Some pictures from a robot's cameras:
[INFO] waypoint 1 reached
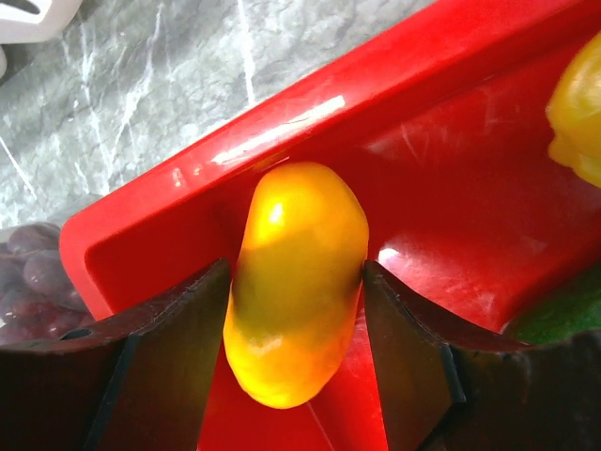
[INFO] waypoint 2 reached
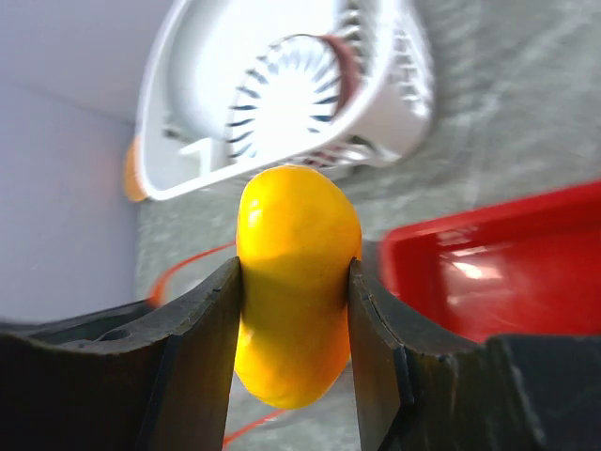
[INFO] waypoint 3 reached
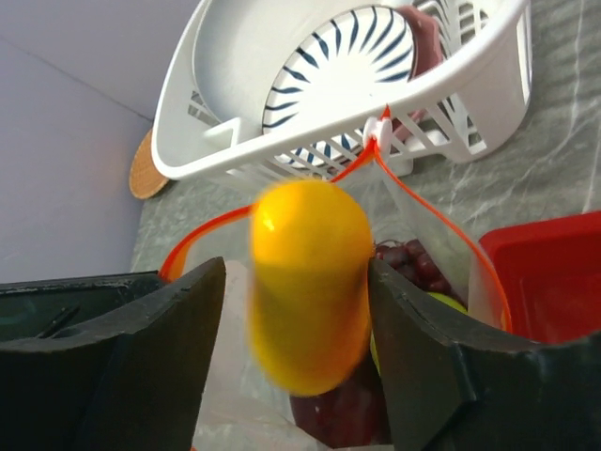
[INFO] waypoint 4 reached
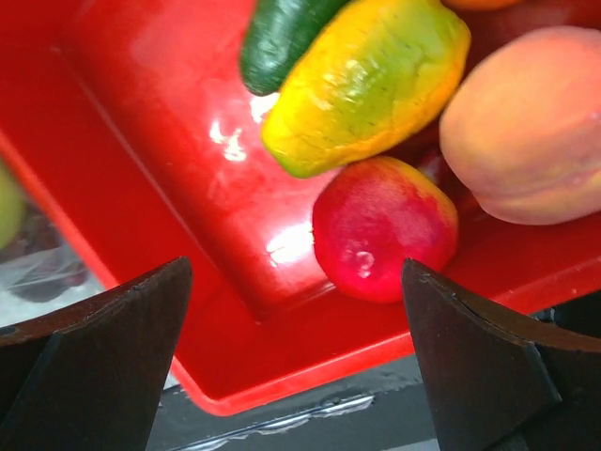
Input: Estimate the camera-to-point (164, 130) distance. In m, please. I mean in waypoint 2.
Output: 0.555 meters
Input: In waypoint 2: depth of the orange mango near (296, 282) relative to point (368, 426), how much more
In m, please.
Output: 0.040 meters
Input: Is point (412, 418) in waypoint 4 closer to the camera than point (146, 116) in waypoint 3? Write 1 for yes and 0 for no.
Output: 1
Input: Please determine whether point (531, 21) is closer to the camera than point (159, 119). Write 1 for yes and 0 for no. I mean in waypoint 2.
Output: 1
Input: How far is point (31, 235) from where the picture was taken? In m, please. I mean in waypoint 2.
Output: 0.701 meters
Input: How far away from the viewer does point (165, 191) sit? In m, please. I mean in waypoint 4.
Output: 0.275 meters
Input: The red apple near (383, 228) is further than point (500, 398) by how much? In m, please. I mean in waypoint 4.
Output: 0.097 meters
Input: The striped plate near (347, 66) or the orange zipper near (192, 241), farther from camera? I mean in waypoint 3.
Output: the striped plate
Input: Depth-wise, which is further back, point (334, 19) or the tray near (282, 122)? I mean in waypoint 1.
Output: point (334, 19)
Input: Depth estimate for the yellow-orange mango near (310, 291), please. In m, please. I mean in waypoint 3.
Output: 0.143 meters
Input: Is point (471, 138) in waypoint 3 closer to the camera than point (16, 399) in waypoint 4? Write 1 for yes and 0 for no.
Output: 0
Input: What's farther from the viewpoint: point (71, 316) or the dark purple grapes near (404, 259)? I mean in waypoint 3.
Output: the dark purple grapes near (404, 259)
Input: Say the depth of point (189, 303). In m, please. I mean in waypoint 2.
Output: 0.096 meters
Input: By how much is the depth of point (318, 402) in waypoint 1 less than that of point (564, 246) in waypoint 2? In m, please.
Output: 0.108 meters
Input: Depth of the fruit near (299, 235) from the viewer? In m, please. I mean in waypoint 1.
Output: 0.122 meters
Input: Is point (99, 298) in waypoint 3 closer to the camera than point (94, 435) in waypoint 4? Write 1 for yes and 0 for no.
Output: 0
